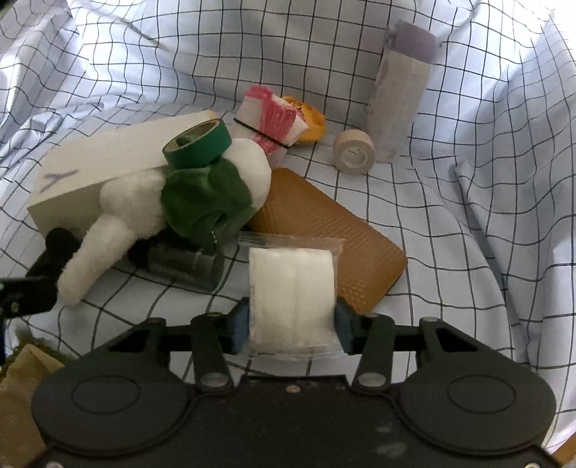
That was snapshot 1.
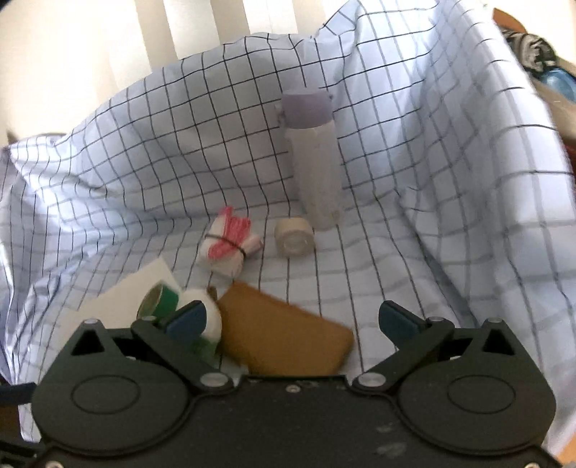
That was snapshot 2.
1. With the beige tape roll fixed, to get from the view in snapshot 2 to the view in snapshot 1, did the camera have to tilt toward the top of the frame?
no
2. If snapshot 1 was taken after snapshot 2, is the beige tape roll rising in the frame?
yes
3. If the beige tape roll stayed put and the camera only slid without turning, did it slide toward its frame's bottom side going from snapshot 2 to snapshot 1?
yes
